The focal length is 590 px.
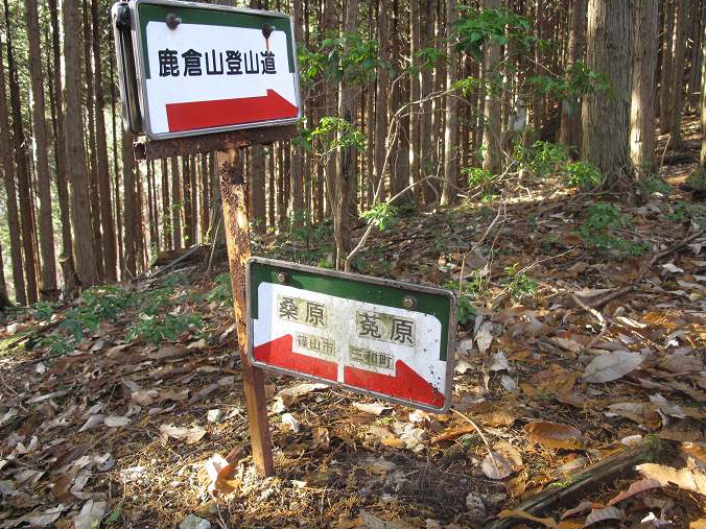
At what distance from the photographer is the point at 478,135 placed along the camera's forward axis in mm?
17271

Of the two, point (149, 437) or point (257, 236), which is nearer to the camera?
point (149, 437)

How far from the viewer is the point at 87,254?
34.5 feet

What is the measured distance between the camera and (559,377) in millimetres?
3304

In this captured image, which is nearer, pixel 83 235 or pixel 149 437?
pixel 149 437

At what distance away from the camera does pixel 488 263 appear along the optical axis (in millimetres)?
5212

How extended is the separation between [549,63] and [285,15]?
65.7ft

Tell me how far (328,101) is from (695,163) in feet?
25.2

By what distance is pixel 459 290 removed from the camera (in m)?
4.21

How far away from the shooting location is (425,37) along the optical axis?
14551 millimetres

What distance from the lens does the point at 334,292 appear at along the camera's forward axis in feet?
7.01

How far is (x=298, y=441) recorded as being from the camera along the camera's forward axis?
2.93 m

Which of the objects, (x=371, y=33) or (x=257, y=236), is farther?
(x=371, y=33)

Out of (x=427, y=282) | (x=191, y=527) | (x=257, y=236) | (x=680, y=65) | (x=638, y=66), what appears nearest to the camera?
(x=191, y=527)

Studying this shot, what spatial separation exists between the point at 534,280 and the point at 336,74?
2318 millimetres

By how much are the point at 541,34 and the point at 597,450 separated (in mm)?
18118

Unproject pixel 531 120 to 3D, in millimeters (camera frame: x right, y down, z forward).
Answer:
(5135, -4155, 17075)

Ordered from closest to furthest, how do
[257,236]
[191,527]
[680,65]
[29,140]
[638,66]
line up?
[191,527]
[257,236]
[638,66]
[680,65]
[29,140]

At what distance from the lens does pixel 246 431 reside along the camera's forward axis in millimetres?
3088

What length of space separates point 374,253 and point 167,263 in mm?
4736

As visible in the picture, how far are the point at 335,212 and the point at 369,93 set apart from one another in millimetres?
9622

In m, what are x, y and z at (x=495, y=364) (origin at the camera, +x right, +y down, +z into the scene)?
(0.84, 0.59, 3.49)

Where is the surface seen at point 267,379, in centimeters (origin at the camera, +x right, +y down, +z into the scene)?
(-52, 71, 365)
